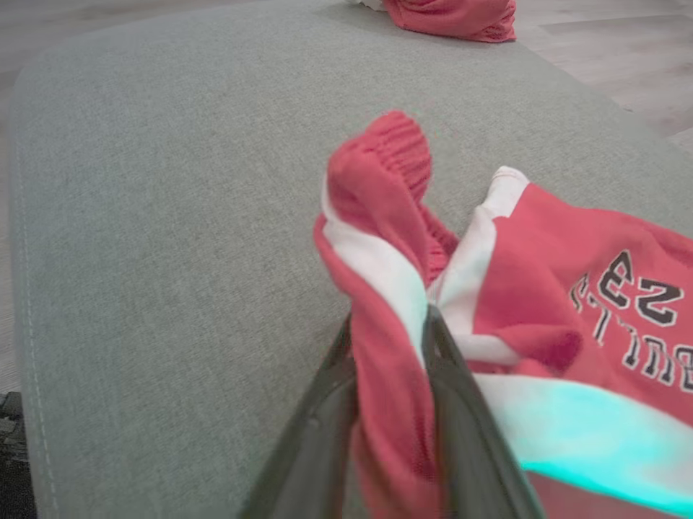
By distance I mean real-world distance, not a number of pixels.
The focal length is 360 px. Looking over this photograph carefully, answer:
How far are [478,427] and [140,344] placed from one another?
0.504ft

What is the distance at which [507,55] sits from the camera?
0.341 m

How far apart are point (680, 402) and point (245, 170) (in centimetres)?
22.9

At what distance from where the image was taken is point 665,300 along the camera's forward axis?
0.131 metres

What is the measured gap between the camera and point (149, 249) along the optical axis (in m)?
0.192

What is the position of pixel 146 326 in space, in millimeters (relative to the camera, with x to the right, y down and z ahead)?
(-89, 31, 167)

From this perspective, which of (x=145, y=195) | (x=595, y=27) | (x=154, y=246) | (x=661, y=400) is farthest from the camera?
(x=595, y=27)

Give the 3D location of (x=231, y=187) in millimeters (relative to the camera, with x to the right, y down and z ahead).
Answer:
(-63, -40, 210)

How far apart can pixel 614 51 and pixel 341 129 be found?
65.93 inches

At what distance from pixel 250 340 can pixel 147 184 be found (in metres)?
0.123

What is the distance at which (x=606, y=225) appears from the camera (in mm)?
147

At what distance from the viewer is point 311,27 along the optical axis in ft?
1.135

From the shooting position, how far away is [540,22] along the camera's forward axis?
1.424m

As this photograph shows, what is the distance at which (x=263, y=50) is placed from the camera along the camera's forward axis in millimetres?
309

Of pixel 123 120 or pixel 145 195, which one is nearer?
pixel 145 195

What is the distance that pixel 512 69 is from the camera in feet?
1.037

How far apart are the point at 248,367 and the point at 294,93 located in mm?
199

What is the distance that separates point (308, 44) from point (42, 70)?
222 millimetres

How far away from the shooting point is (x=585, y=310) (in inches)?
4.99

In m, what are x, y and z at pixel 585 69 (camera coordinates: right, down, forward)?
(0.834, -0.672, 1.192)

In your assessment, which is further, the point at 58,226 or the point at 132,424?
the point at 58,226

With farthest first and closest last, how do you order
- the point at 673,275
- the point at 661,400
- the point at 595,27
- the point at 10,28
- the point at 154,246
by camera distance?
the point at 595,27, the point at 10,28, the point at 154,246, the point at 673,275, the point at 661,400
